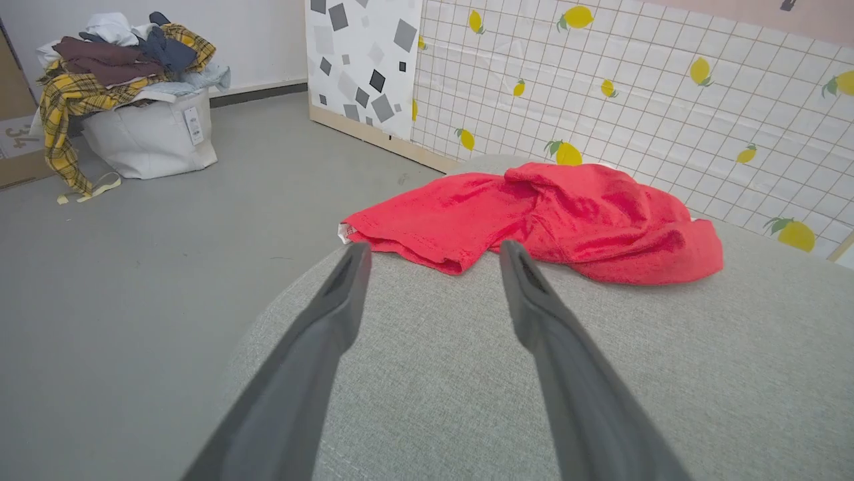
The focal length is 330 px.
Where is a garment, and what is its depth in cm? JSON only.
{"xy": [117, 64], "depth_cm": 75.6}
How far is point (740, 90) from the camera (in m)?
0.659
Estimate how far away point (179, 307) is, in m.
0.639
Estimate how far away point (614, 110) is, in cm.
80.1
